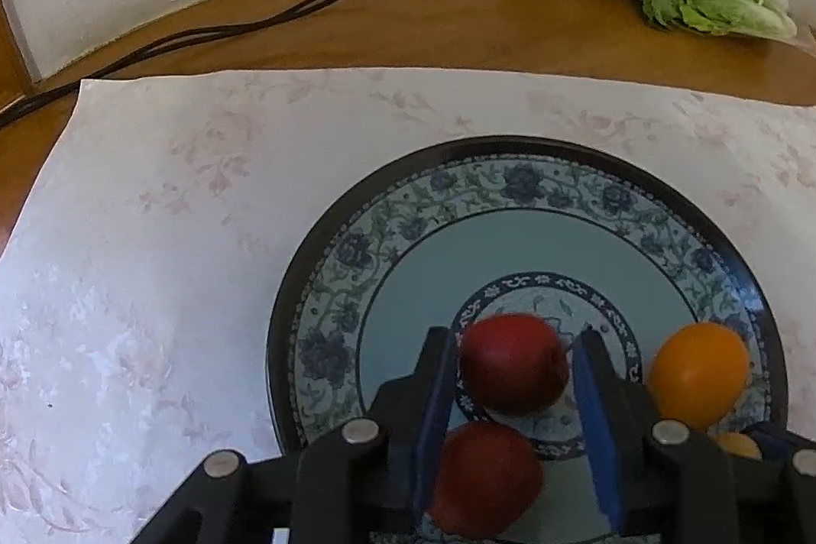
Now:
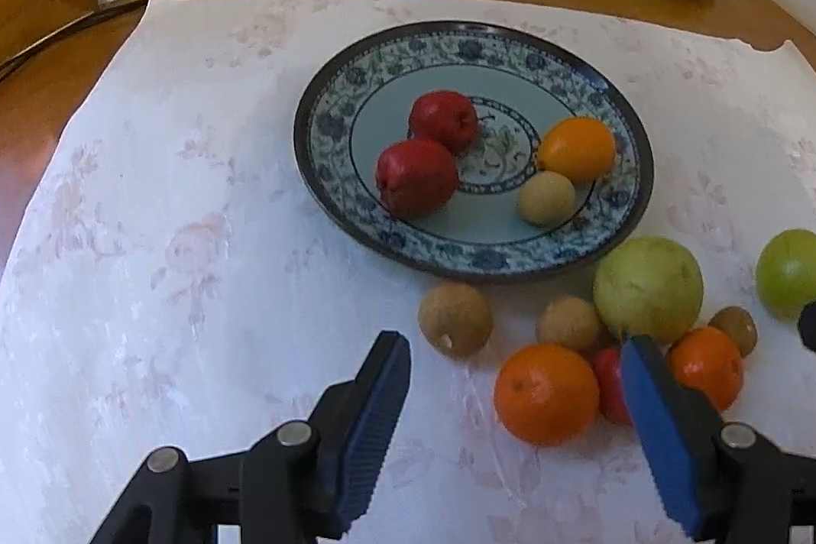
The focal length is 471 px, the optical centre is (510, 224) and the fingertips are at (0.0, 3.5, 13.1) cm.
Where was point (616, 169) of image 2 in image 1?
[743, 386]
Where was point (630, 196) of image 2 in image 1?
[759, 425]
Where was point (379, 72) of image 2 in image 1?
[389, 238]
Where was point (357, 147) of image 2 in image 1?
[367, 388]
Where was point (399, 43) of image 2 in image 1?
[416, 181]
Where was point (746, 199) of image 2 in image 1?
out of view
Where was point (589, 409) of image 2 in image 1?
out of view
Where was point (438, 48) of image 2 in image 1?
[474, 183]
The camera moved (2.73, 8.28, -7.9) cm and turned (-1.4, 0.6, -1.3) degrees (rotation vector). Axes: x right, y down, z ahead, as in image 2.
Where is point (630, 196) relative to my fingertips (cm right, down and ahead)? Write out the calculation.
In image 1: (759, 425)
Lens distortion: too large to triangulate
Depth by eye ≈ 21.7 cm
Right of the camera ≈ 5.7 cm
Down from the camera ≈ -1.3 cm
Offset = (right, down, depth) − fingertips = (5.7, -1.3, 21.7) − (0.0, 3.5, 13.1) = (5.7, -4.8, 8.6) cm
Is that point where the fingertips would close? no
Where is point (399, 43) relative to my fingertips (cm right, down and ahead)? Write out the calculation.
In image 1: (416, 181)
Lens distortion: too large to triangulate
Depth by eye ≈ 25.0 cm
Right of the camera ≈ -6.4 cm
Down from the camera ≈ -10.4 cm
Offset = (right, down, depth) − fingertips = (-6.4, -10.4, 25.0) − (0.0, 3.5, 13.1) = (-6.4, -13.9, 11.9) cm
Is that point where the fingertips would close? no
